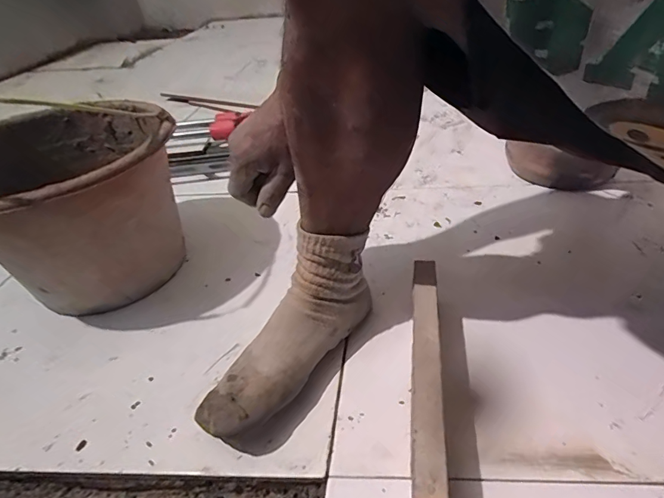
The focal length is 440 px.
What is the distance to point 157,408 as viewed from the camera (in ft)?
1.516

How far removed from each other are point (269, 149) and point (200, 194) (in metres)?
0.461

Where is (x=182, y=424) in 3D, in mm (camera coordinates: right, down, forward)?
(-140, 169, 443)

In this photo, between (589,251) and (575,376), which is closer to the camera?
(575,376)

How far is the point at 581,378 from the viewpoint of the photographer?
0.410m

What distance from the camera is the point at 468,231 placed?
0.635m

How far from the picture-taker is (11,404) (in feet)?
1.641

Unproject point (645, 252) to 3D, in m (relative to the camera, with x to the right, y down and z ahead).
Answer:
(0.424, 0.005, 0.548)

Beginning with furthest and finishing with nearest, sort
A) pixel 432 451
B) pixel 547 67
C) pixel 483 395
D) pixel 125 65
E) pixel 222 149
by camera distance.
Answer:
pixel 125 65
pixel 222 149
pixel 483 395
pixel 432 451
pixel 547 67

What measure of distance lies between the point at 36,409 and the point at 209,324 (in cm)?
18.0

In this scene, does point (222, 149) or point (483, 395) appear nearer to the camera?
point (483, 395)

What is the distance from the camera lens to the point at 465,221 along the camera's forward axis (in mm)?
655

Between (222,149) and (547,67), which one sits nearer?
(547,67)

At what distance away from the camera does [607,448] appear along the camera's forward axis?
35.5 cm

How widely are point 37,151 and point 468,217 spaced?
62.5 centimetres

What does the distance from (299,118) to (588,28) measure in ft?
0.688

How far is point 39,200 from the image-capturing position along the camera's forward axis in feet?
1.459

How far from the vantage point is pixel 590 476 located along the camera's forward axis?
0.340m

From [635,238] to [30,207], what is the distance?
0.714 m

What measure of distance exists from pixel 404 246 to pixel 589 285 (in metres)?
0.245

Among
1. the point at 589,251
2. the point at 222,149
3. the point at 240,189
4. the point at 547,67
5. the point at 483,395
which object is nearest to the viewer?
the point at 547,67

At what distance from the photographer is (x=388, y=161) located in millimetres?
359

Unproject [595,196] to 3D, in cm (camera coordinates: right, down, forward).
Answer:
(42.8, -8.5, 66.3)
